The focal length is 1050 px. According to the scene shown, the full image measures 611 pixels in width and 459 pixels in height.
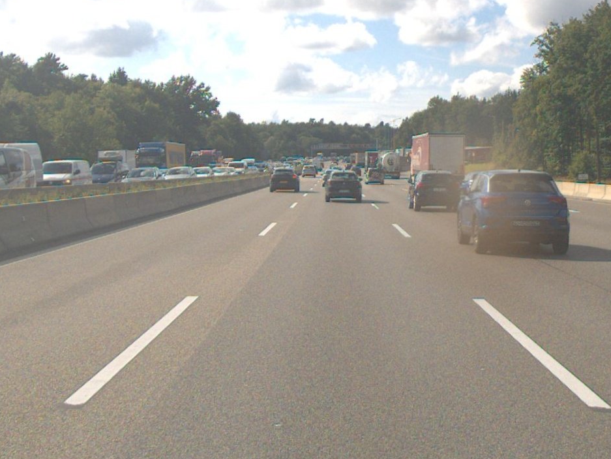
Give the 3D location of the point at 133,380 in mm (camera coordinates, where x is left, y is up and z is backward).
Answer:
(1246, -1038, -7796)

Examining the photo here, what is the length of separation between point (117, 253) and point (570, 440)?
47.3 feet

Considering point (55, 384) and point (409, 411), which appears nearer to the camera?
point (409, 411)

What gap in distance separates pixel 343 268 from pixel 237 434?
34.7 ft

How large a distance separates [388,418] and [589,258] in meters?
12.7

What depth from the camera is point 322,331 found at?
10334mm

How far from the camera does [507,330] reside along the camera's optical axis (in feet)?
34.1

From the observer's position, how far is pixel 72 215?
24985 mm

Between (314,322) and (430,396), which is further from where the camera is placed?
(314,322)

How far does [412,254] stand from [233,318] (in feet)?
28.3

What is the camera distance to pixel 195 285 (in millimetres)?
14303

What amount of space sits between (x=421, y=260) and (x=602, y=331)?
803cm

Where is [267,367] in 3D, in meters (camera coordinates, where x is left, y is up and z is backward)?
(0.30, -1.03, -8.34)

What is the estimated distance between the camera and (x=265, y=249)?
20505 mm

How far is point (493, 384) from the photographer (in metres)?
7.65

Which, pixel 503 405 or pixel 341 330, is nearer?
pixel 503 405

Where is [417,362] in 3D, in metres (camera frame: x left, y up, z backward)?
(-0.91, -1.03, -8.65)

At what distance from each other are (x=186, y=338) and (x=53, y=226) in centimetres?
1397

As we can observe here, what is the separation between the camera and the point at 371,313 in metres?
11.4

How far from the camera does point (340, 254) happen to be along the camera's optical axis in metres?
19.5

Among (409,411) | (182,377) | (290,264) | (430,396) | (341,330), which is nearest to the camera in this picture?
(409,411)

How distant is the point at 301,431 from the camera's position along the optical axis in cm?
633

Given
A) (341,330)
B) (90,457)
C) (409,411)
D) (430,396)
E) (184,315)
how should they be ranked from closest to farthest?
(90,457)
(409,411)
(430,396)
(341,330)
(184,315)
